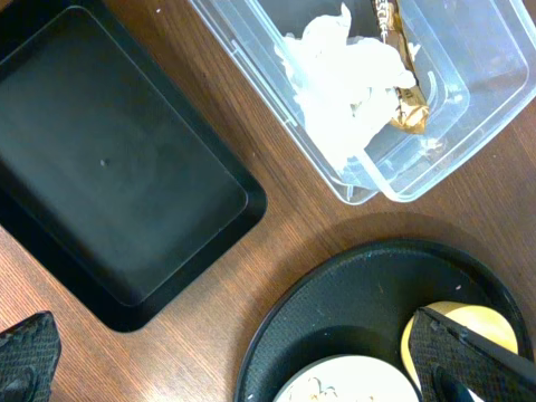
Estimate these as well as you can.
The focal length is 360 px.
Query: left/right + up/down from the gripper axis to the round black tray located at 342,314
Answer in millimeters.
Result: Go 115 millimeters right and 213 millimeters down.
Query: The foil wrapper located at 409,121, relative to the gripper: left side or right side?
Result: Right, no doubt.
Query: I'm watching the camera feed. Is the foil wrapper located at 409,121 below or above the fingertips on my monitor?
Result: The foil wrapper located at 409,121 appears above the fingertips in the frame.
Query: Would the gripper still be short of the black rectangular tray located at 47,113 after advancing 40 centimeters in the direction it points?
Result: No
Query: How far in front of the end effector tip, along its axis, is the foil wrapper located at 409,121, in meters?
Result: I'd say 0.295 meters.
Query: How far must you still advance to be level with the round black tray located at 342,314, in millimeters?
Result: 232 millimeters in the pointing direction.
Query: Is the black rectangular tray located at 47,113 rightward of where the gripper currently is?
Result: No
